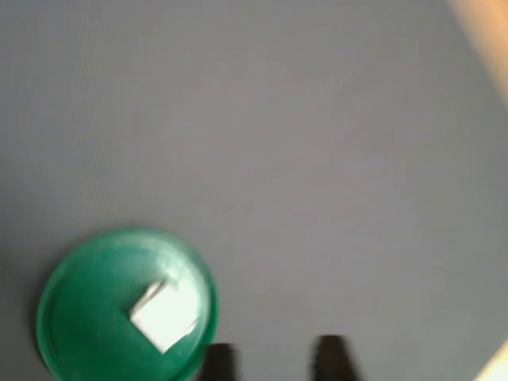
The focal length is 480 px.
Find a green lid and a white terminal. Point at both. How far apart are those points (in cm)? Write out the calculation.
Green lid: at (83, 318), depth ≈ 24.4 cm
White terminal: at (164, 315), depth ≈ 25.7 cm
Gap across the image ≈ 3.8 cm
Depth gap = 25.7 - 24.4 = 1.3 cm
Straight-line distance = √(gap across the image² + depth gap²) = √(3.8² + 1.3²) = 4.0 cm
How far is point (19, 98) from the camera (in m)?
0.229
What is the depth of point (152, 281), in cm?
25.3
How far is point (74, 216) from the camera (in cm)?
24.2
